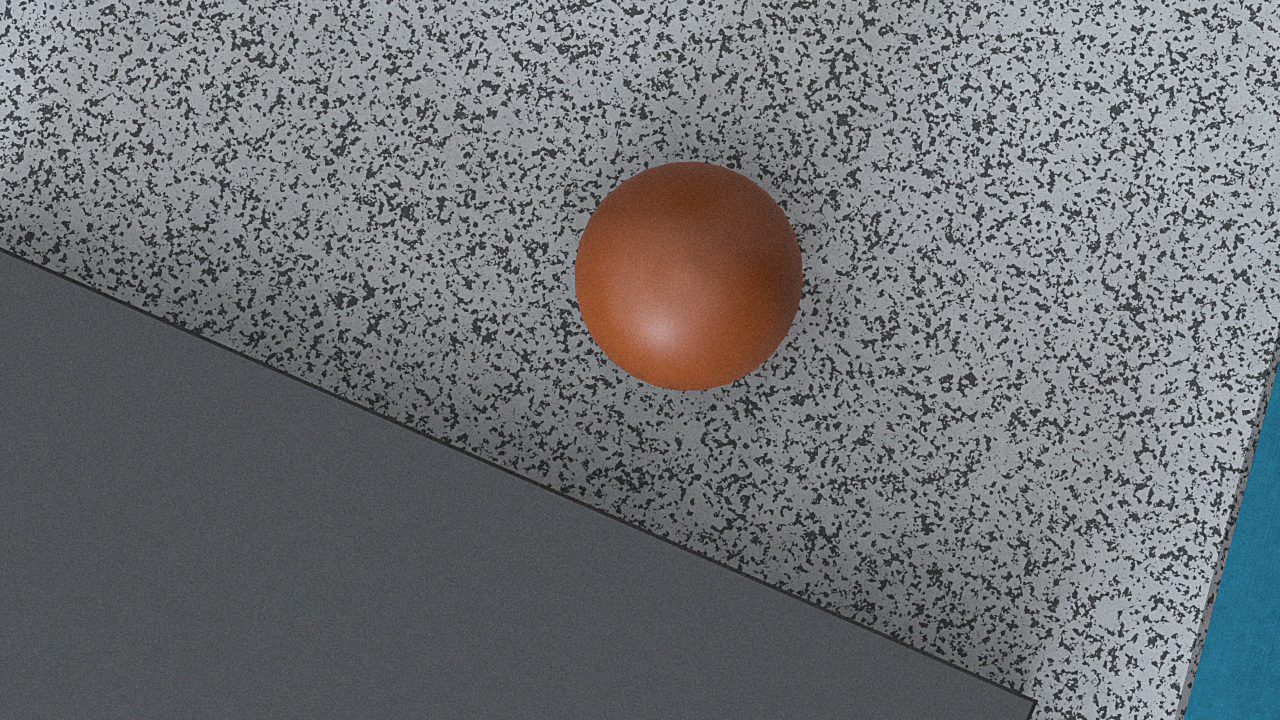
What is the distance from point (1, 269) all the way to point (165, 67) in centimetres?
6.5

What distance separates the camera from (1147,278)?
117.5 cm

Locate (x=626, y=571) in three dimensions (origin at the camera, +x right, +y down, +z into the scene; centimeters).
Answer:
(-0.3, 4.1, 113.4)

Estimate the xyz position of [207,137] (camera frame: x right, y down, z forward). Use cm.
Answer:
(-8.8, -4.5, 117.7)

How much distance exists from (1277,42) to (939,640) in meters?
0.140

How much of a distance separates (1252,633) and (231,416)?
960 millimetres

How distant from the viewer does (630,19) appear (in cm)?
117.8

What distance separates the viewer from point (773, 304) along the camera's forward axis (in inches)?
44.79

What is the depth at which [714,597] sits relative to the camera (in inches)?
44.65

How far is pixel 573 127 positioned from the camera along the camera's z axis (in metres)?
1.177

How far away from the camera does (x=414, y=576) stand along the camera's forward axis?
113.4 centimetres

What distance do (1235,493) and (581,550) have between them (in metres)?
0.138

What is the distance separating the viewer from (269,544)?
1.135 m

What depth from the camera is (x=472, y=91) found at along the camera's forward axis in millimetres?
1177

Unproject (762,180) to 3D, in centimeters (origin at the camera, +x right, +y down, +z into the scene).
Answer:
(2.5, -3.6, 117.6)

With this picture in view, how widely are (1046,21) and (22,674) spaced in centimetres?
24.6

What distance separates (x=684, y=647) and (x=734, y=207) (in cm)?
8.7

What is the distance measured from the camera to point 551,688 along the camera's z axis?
1133 millimetres
